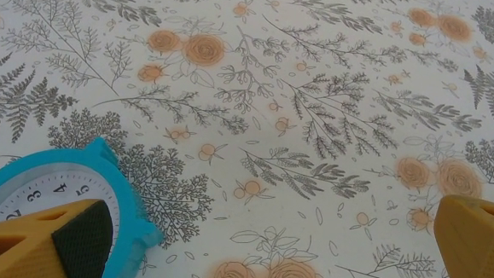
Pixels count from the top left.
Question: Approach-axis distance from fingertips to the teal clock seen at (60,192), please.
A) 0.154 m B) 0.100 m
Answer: B) 0.100 m

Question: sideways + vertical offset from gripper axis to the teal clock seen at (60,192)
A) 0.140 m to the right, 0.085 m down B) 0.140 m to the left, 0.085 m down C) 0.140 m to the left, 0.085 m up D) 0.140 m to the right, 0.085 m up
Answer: B) 0.140 m to the left, 0.085 m down

